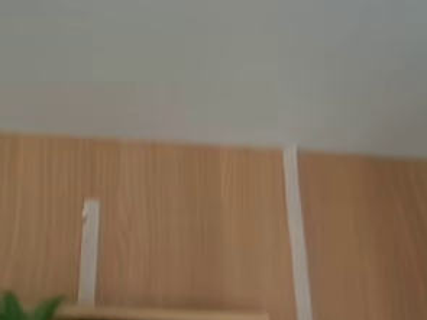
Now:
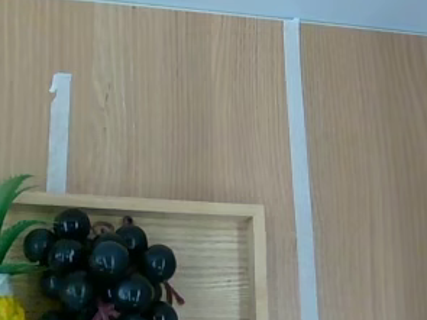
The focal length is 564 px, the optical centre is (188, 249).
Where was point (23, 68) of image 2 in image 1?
[60, 196]
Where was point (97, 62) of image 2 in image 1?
[122, 190]
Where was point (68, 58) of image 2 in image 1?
[98, 187]
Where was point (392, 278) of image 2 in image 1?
out of view
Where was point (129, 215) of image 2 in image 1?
out of view
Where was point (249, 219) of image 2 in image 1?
out of view
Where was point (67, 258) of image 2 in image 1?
out of view
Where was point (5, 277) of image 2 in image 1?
out of view
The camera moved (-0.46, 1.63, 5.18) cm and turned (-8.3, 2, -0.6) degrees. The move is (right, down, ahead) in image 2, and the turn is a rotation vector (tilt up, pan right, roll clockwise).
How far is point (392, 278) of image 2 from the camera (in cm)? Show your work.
In image 1: out of view, so can't triangulate
Depth by eye ≈ 38.5 cm
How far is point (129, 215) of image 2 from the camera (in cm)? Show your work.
In image 1: out of view, so can't triangulate
Depth by eye ≈ 34.9 cm
